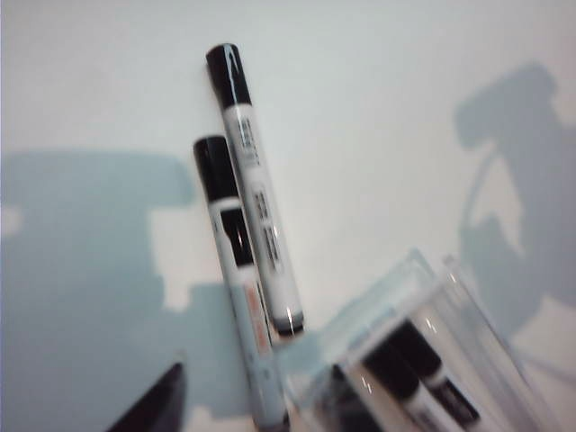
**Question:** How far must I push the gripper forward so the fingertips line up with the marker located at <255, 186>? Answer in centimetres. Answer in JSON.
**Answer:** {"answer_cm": 11.5}

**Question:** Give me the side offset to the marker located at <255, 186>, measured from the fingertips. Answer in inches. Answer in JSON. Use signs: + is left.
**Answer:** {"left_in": 0.5}

